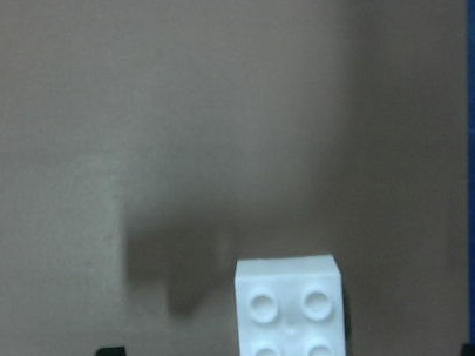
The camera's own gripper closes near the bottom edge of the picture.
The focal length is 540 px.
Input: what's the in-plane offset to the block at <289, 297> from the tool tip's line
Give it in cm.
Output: That's 0.2 cm left and 1.7 cm up.
